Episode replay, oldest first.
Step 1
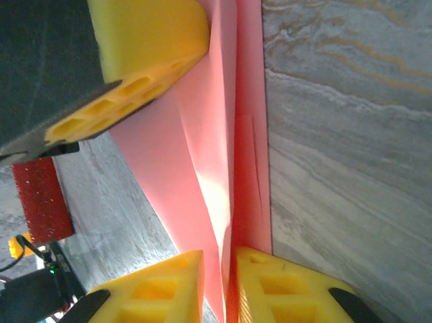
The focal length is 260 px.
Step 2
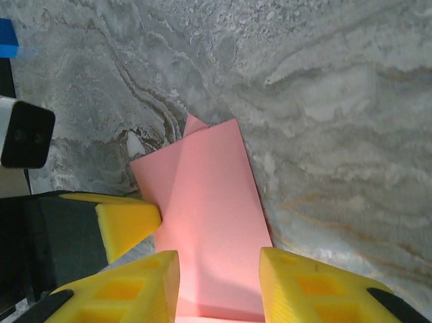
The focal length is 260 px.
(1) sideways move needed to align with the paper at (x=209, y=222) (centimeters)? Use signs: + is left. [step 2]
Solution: 0.5
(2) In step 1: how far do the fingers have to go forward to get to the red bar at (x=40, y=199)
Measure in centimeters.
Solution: 16.4
